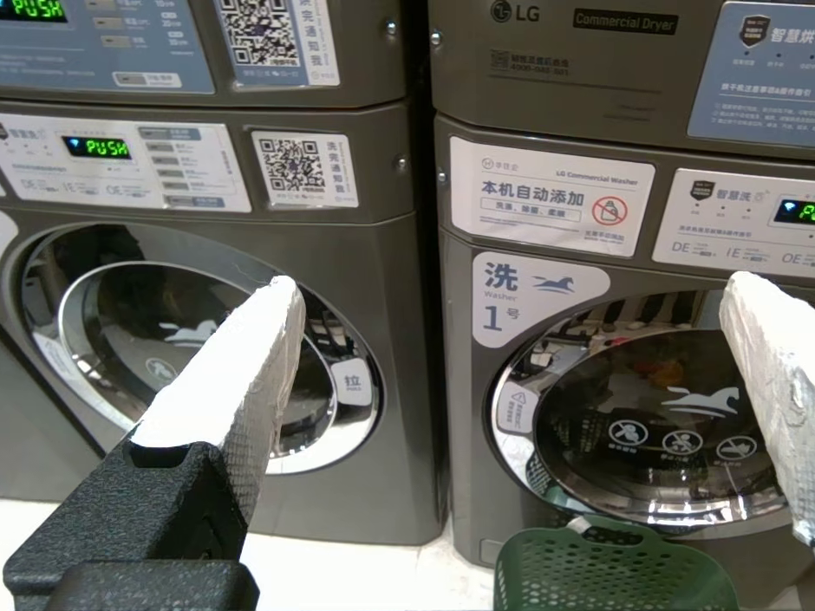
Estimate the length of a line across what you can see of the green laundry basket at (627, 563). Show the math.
True size: about 35.8 cm
Opposite edges: (496, 565), (717, 562)
Apparent size = sqrt((717 - 496)^2 + (565 - 562)^2) = 221 px
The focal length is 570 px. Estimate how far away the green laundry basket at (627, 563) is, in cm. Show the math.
Distance from the camera = focal length * true size / apparent size = 570 * 35.8 / 221 = 92.3 cm
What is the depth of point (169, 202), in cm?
63.1
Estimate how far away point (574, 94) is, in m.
0.474
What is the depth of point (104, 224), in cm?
67.0
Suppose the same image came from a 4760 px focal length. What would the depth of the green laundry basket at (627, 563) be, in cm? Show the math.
Distance from the camera = focal length * true size / apparent size = 4760 * 35.8 / 221 = 771.1 cm
